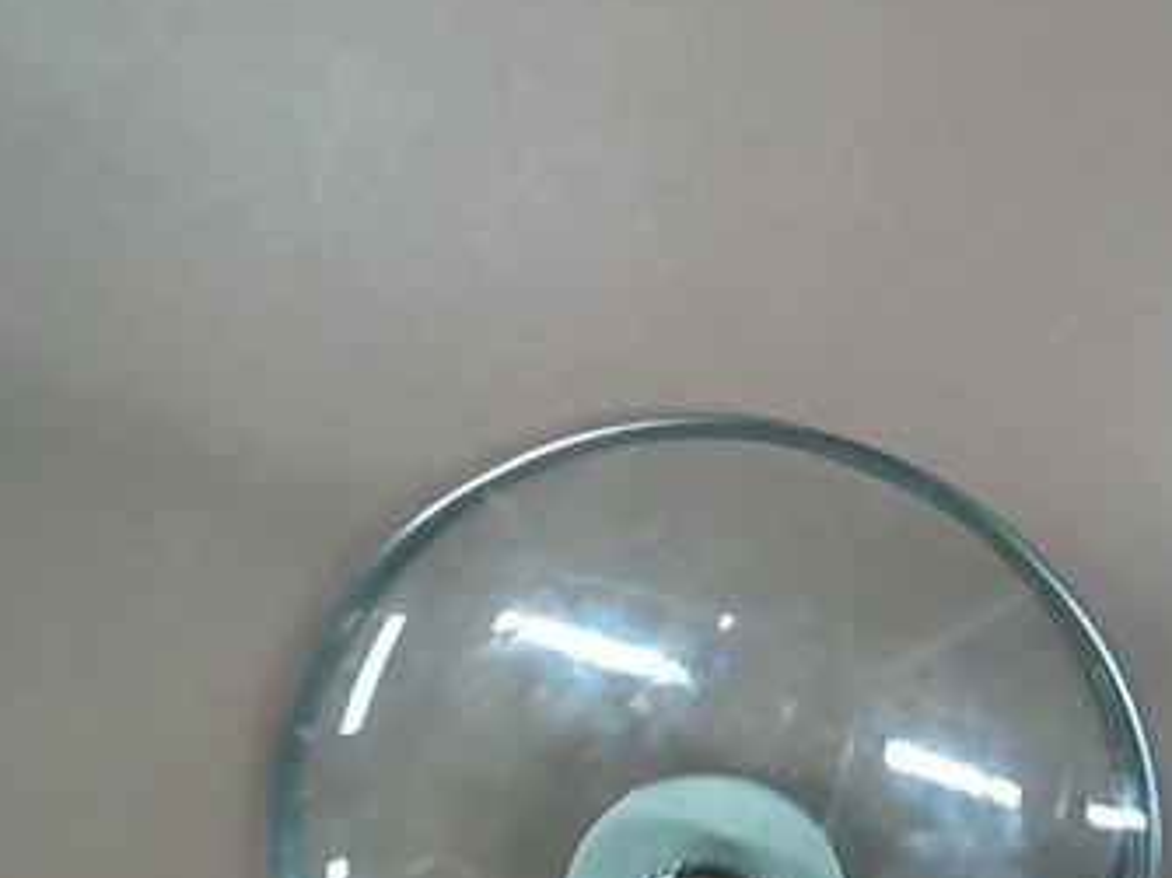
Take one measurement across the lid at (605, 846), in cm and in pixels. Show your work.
True span ~ 24.2 cm
Opposite edges: (264, 846), (1159, 846)
Apparent span = 1159 - 264 = 895 px
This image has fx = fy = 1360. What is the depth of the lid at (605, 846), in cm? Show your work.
Depth = focal length * true span / apparent span = 1360 * 24.2 / 895 = 36.8 cm
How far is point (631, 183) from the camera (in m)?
0.350
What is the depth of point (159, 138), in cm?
34.8
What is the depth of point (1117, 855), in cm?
36.7
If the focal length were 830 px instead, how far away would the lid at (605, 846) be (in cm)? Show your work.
Depth = focal length * true span / apparent span = 830 * 24.2 / 895 = 22.4 cm
